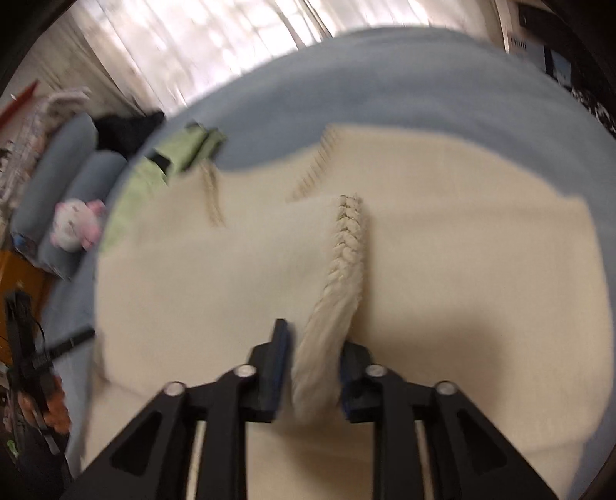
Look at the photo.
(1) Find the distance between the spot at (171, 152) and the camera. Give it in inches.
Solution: 15.1 inches.
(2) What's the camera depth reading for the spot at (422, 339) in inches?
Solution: 4.7 inches.
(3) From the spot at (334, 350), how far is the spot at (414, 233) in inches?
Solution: 4.0 inches.
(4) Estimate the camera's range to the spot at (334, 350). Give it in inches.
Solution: 4.0 inches.
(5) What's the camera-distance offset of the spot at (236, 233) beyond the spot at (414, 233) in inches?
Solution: 2.1 inches.
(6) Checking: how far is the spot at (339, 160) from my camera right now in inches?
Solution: 8.5 inches.
